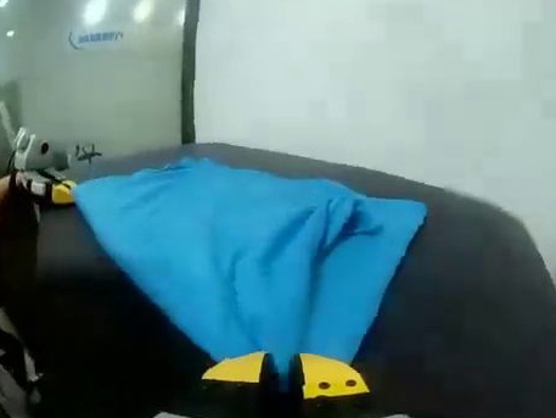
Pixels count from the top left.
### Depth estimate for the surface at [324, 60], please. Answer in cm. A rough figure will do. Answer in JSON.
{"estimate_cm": 64}

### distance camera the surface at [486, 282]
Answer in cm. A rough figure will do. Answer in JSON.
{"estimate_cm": 18}

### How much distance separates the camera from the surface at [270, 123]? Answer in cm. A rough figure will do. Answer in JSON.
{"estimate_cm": 84}

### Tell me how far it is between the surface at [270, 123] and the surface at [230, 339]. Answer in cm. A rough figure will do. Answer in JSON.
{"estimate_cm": 80}

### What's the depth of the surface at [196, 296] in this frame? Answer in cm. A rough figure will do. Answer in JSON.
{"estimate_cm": 15}

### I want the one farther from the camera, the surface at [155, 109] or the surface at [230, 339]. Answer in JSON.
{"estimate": "surface at [155, 109]"}

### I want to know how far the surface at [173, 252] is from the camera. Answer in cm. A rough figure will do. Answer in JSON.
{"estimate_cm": 20}

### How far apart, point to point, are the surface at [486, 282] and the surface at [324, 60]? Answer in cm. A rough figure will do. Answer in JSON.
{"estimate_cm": 68}

